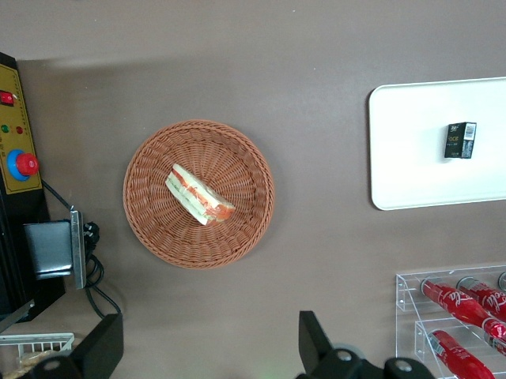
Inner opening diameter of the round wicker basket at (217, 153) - 27.0 cm
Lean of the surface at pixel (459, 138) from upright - 0 deg
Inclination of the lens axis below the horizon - 84 deg
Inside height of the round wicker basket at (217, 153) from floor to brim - 5.0 cm
